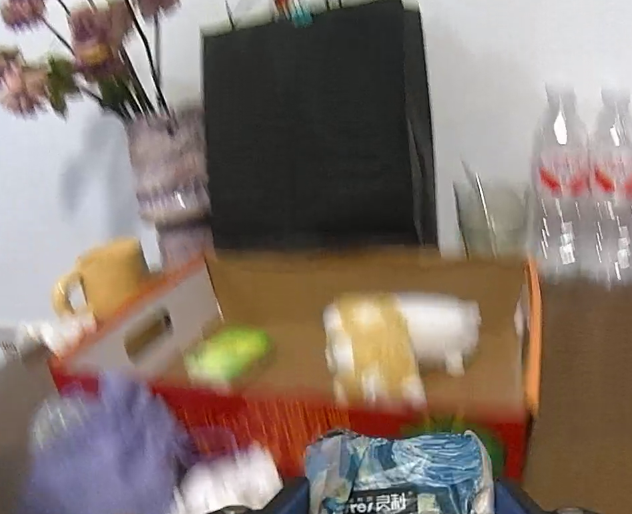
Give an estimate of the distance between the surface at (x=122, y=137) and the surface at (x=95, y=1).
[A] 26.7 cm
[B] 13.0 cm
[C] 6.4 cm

[A] 26.7 cm

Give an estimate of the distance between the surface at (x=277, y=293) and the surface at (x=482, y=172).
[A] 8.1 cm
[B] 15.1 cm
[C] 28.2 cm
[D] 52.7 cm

[C] 28.2 cm

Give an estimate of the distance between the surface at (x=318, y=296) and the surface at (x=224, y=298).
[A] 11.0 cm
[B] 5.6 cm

[A] 11.0 cm

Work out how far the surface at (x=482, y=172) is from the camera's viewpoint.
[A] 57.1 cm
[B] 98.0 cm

[A] 57.1 cm

